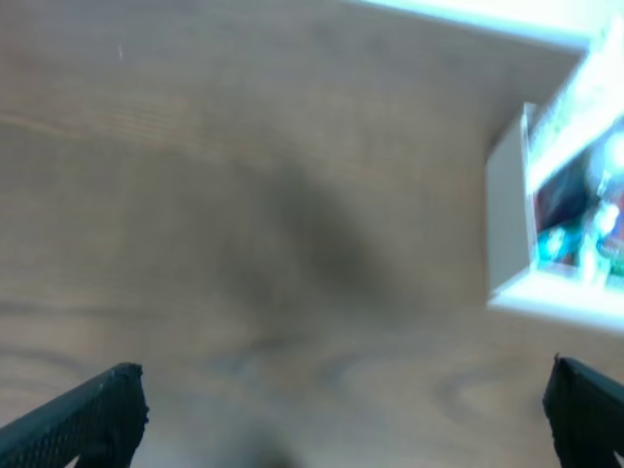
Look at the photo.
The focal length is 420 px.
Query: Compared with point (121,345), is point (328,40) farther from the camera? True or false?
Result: True
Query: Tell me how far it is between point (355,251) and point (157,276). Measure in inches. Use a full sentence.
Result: Between point (355,251) and point (157,276), the distance is 7.8 inches.
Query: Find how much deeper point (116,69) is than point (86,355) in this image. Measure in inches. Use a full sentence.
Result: The distance from the camera to point (116,69) exceeds that to point (86,355) by 6.2 inches.
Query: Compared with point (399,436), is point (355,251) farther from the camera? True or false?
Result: True
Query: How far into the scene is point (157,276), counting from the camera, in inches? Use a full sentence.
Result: Point (157,276) lies at roughly 16.5 inches from the camera.
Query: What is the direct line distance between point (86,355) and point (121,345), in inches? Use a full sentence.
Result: Taking depth into account, point (86,355) and point (121,345) are 1.1 inches apart.
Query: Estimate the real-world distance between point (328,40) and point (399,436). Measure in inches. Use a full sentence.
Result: Point (328,40) and point (399,436) sit about 20.1 inches from each other.
